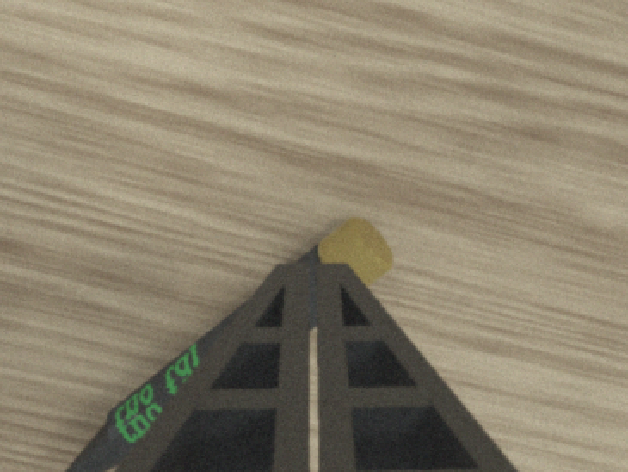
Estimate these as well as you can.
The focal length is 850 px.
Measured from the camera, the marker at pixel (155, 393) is 18.1 cm away.
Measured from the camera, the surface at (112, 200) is 16.9 cm away.
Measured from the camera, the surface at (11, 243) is 17.5 cm away.
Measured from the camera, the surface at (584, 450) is 20.1 cm away.
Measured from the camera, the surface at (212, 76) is 15.6 cm away.
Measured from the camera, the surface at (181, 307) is 18.2 cm away.
